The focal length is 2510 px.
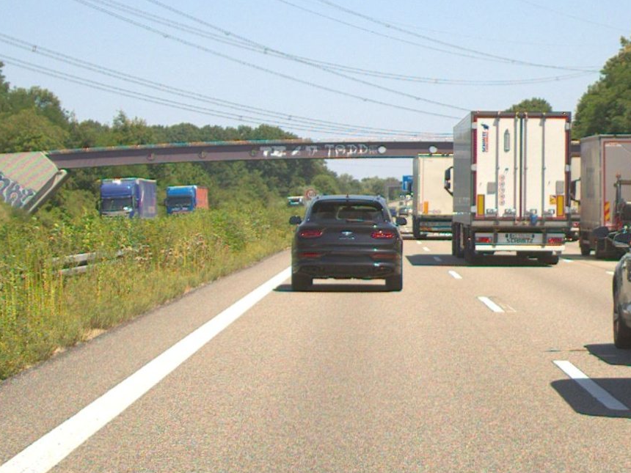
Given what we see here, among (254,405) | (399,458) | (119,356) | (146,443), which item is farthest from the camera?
(119,356)

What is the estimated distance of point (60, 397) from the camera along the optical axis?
19710 mm

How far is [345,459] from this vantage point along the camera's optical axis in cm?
1507

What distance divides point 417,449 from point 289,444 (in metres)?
0.87

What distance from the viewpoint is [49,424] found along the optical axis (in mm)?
17308

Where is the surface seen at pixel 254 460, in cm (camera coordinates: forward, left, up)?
(1506, 36, -133)

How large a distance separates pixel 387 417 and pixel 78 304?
1163cm

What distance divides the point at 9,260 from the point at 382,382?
659cm

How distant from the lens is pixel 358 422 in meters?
17.7

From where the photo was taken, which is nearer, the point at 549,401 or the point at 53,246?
the point at 549,401

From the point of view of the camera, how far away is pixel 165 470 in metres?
14.4

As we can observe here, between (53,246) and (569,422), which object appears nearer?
(569,422)

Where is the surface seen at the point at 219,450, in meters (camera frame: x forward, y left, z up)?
(15.62, 0.59, -1.32)

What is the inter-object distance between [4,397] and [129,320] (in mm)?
11631

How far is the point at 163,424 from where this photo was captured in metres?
17.5

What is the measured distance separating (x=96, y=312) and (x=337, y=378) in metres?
8.20

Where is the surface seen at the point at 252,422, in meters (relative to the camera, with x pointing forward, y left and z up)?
(17.57, 0.44, -1.29)

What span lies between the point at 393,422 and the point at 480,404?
1.76m

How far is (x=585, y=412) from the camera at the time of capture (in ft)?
60.6

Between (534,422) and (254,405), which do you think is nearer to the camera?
(534,422)

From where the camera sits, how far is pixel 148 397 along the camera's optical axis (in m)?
19.7

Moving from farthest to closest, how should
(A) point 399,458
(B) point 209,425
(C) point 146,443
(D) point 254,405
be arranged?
(D) point 254,405 > (B) point 209,425 > (C) point 146,443 > (A) point 399,458

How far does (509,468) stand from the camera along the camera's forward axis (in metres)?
14.6
